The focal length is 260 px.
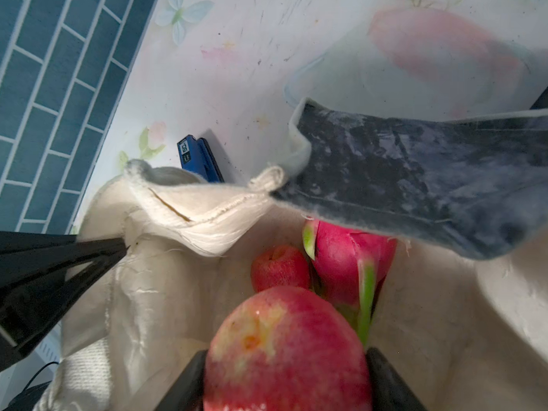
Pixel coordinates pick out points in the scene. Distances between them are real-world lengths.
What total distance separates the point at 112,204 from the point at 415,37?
0.358 metres

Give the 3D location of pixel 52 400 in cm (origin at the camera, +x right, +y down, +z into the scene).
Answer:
(-12.5, 10.3, 14.9)

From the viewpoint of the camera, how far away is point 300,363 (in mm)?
71

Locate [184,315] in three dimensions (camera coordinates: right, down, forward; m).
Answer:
(-0.071, 0.083, 0.210)

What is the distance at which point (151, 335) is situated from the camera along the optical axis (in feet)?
0.582

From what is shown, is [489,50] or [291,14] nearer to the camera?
[489,50]

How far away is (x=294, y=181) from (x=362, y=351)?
57mm

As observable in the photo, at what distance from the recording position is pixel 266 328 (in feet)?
0.256

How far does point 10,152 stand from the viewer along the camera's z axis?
444 millimetres

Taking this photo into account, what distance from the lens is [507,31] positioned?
0.904 ft

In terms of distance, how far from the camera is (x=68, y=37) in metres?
0.452

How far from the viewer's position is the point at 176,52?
0.455 m

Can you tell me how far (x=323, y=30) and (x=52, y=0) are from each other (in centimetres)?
41.4

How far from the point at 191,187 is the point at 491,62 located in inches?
13.59

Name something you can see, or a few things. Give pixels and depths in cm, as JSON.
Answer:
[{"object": "dragon fruit", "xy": [343, 259], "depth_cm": 22.0}, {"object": "red apple", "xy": [280, 381], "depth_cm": 6.9}, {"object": "small red fruit", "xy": [280, 267], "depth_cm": 24.6}]

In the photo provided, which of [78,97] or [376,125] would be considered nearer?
[376,125]

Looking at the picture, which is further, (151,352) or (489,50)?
(489,50)

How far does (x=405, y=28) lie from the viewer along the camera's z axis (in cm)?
31.6
